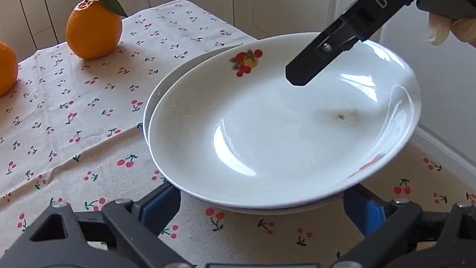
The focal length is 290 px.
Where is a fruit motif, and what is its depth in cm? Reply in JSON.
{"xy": [248, 62], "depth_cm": 23.5}
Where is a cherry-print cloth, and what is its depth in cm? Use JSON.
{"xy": [52, 127], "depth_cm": 24.2}
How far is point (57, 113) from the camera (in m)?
0.26
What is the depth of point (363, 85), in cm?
19.4
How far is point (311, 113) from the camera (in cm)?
19.2
